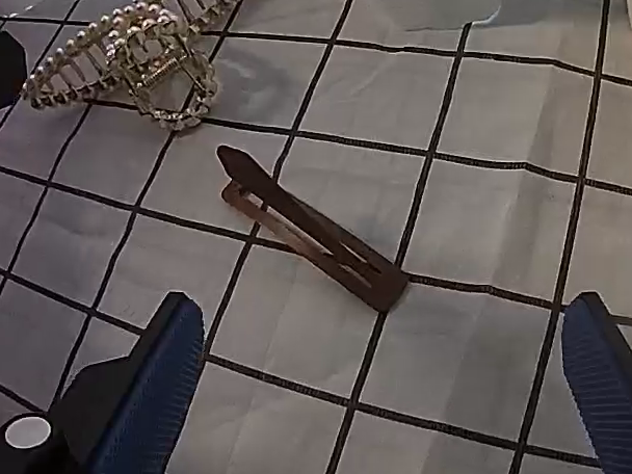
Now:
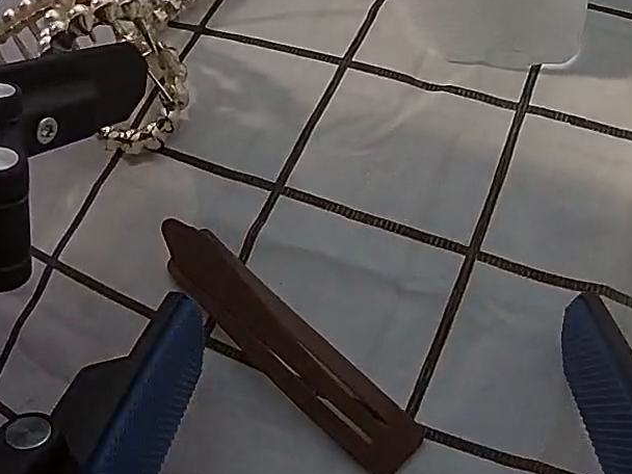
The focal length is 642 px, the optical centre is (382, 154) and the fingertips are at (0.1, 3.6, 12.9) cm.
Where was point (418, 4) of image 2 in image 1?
out of view
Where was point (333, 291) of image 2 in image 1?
[339, 192]
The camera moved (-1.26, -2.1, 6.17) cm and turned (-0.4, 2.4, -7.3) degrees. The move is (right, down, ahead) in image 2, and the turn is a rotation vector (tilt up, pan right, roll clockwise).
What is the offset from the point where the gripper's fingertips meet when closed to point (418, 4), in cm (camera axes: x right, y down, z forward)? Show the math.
Match in image 1: out of view, so can't triangulate
Depth by eye ~ 15.1 cm
Right of the camera = (x - centre x) * depth / focal length = (418 - 382) * 15.1 / 642 = 0.8 cm
Down from the camera = (y - centre y) * depth / focal length = (4 - 154) * 15.1 / 642 = -3.5 cm
Offset = (right, down, depth) - fingertips = (0.8, -3.5, 15.1) - (0.1, 3.6, 12.9) = (0.7, -7.1, 2.2) cm
Would closing now pinch that exact spot? no
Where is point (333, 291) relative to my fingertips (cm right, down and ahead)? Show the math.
Match in image 1: (339, 192)
Lens distortion: small
Without the rotation = (339, 192) rotated by (0.4, -2.4, 7.3) degrees = (308, 180)
Parallax in y = 180 - 291 = -111 px
Pixels from centre = 180 - 154 = 26 px
Depth = (focal length * move down - pixels from centre * move ahead) / parallax = (642 * (-2.1) - 26 * 6.17) / (-111) = (-1348.2 - 160.42) / (-111) = -1508.62 / (-111) = 13.6 cm
Right of the camera = (x - centre x) * depth / focal length = (333 - 382) * 13.6 / 642 = -1.0 cm
Down from the camera = (y - centre y) * depth / focal length = (291 - 154) * 13.6 / 642 = 2.9 cm
Offset = (right, down, depth) - fingertips = (-1.0, 2.9, 13.6) - (0.1, 3.6, 12.9) = (-1.1, -0.7, 0.7) cm
Would closing now pinch that exact spot? maybe
